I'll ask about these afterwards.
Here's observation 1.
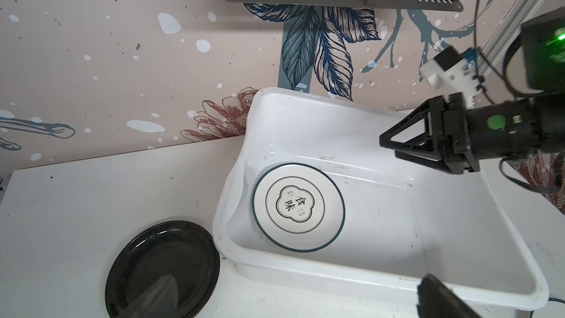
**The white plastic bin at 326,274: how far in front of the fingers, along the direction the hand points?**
12.2 cm

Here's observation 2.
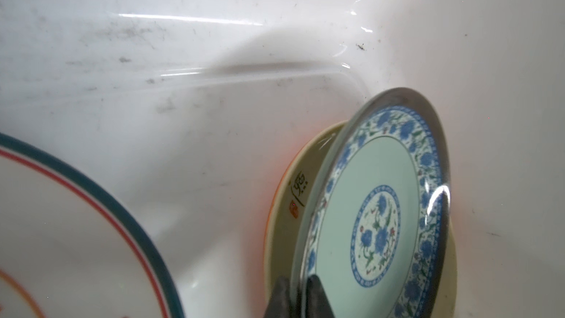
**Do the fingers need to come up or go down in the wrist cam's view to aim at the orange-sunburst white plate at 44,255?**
up

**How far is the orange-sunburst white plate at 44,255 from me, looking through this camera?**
8.2 cm

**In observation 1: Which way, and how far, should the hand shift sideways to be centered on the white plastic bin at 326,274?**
right 3.6 cm

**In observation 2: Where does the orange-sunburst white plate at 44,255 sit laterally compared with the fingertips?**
left 8.3 cm

